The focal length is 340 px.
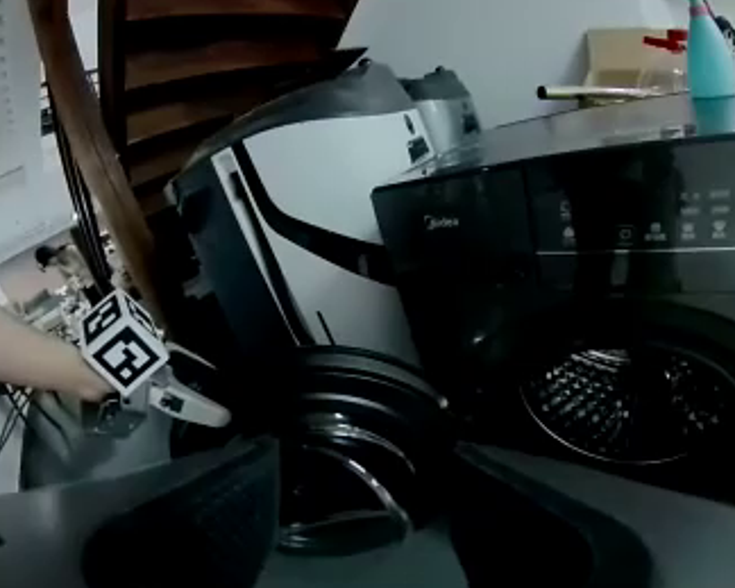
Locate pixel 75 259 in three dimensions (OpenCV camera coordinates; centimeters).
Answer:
(-309.0, -33.6, 294.9)

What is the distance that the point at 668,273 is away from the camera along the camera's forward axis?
10.02 inches

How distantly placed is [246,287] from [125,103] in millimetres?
994

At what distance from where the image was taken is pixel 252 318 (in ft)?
3.100

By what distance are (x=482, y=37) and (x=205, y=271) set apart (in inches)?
61.70

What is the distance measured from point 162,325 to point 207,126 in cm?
102.6

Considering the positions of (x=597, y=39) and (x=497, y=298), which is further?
(x=597, y=39)

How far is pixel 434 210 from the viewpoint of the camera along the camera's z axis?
0.382m

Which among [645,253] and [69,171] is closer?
[645,253]

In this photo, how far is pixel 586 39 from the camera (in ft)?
3.722

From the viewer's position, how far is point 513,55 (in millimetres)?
1310

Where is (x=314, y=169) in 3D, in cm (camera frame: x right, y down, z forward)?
(-10.6, -25.0, 65.4)

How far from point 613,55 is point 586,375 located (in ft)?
4.085

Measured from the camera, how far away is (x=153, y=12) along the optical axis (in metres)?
0.841

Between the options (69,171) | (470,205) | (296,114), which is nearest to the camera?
(470,205)

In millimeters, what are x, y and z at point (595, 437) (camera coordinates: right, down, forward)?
(481, 305, 625)

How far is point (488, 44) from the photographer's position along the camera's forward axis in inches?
52.33

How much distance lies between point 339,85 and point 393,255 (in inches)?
16.98

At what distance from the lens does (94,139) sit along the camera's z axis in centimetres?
111.4

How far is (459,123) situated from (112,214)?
4.885 ft

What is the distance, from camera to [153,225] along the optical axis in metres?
1.452

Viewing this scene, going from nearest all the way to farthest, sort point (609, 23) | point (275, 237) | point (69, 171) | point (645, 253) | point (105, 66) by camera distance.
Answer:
point (645, 253) < point (275, 237) < point (105, 66) < point (609, 23) < point (69, 171)
